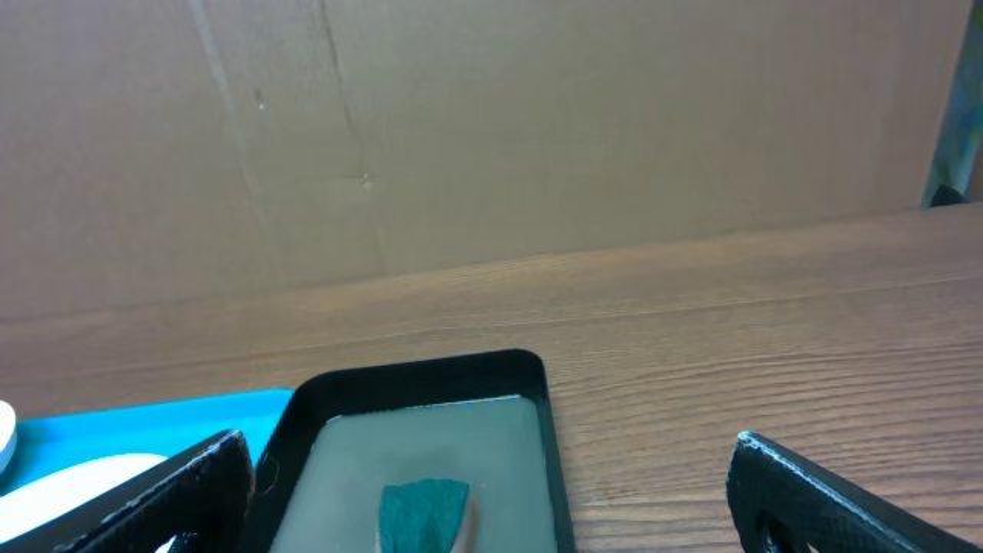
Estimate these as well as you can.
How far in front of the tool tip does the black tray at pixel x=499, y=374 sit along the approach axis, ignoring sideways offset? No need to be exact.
24 centimeters
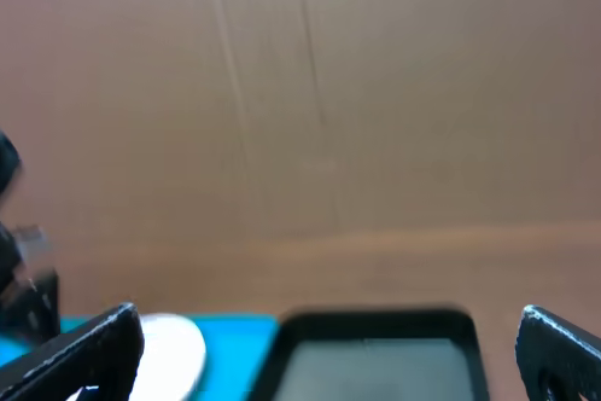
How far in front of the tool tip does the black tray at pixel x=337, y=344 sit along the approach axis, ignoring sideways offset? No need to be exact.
22 centimeters
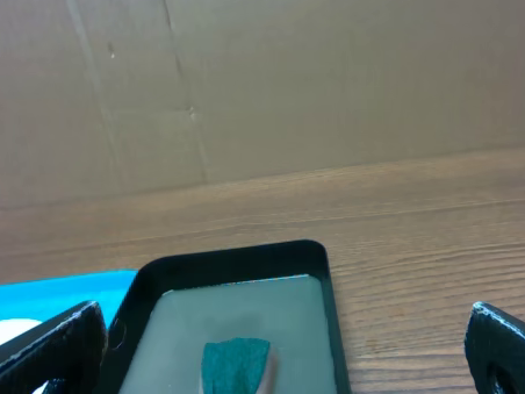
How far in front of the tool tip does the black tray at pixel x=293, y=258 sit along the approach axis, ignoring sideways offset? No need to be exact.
24 centimeters
